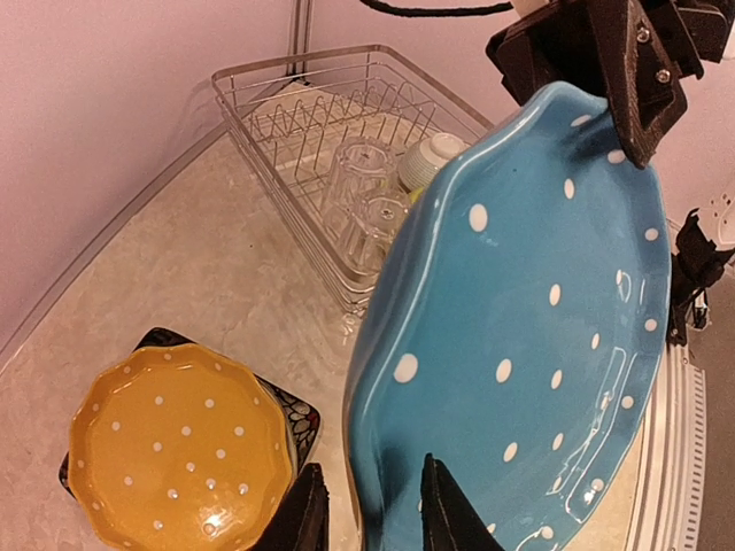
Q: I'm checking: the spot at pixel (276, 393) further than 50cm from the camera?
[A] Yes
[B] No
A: B
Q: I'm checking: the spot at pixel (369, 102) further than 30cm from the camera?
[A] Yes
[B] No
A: A
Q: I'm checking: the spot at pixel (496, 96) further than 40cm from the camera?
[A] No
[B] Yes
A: B
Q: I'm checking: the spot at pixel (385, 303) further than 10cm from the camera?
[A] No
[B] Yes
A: A
